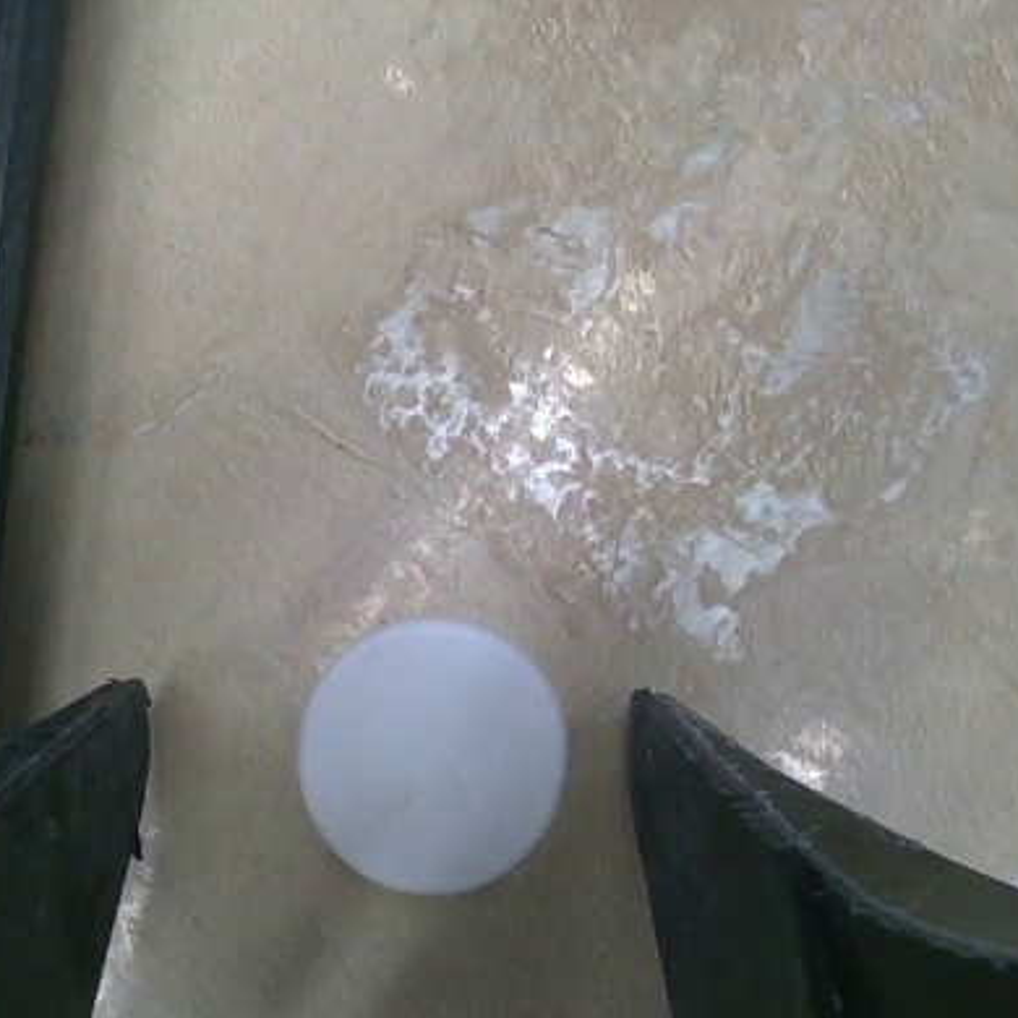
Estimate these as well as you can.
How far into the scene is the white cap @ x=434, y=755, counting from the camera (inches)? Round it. 6 in
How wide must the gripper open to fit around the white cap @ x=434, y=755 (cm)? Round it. 4 cm
